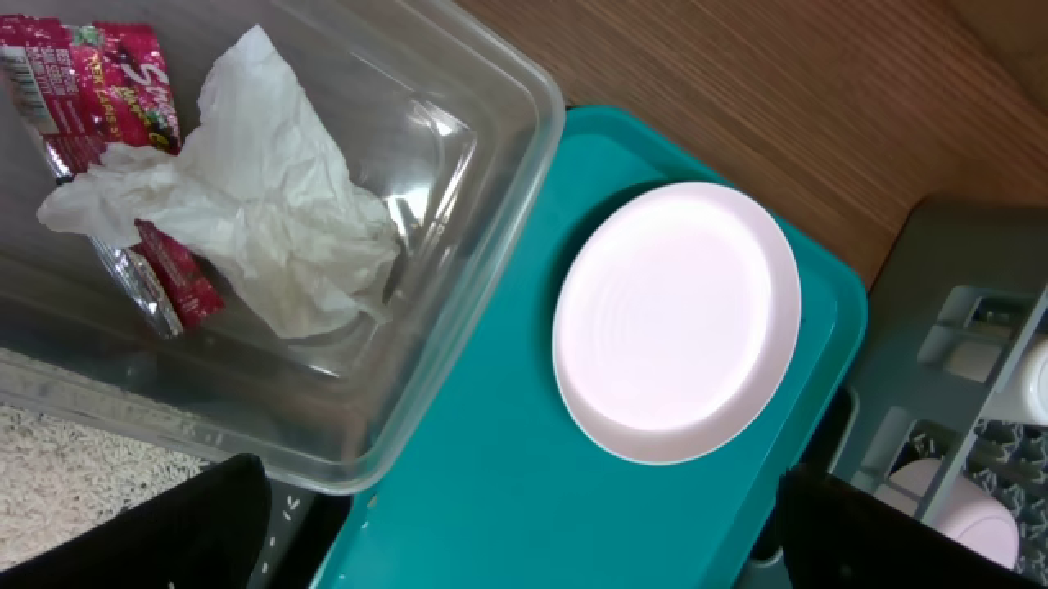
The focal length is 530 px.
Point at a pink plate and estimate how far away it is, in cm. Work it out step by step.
Position in the image: (678, 305)
Edge pixels: (677, 185), (677, 462)
Span in the image = 462 − 185 = 277 px
True span ≈ 18.5 cm
Depth = focal length × true span / span in the image = 530 × 18.5 / 277 = 35.4 cm
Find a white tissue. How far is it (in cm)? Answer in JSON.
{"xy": [256, 198], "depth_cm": 24.1}
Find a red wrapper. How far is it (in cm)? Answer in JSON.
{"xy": [85, 72], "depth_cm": 22.0}
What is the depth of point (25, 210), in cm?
24.1
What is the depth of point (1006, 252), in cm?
35.5
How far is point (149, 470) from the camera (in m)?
0.276
